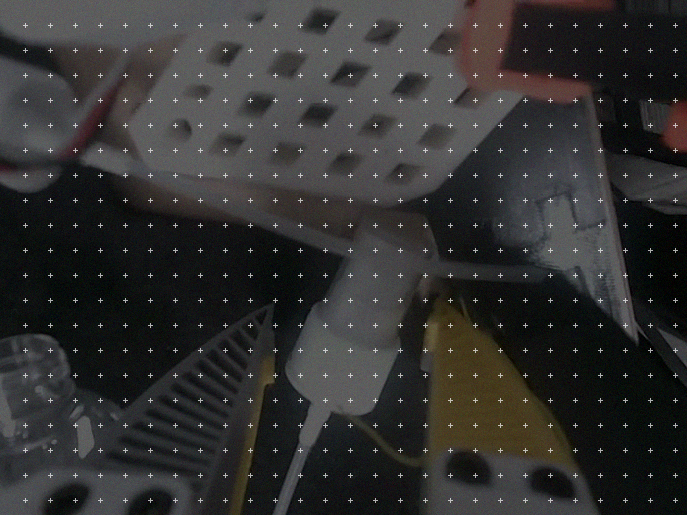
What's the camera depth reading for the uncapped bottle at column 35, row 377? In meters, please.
0.114m
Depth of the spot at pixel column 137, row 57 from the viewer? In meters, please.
0.110m
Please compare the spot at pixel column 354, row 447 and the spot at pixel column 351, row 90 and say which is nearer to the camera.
The spot at pixel column 351, row 90
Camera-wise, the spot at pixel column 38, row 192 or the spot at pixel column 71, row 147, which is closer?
The spot at pixel column 71, row 147
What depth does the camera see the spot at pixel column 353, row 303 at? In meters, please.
0.115m
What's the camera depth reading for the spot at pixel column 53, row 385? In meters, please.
0.117m
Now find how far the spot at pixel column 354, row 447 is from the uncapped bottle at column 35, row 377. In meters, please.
0.087m
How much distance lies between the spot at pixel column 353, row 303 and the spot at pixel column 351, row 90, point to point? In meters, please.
0.048m
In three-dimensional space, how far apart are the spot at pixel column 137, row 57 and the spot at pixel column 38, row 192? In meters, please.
0.044m
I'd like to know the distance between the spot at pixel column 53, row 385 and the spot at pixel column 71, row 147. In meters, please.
0.064m
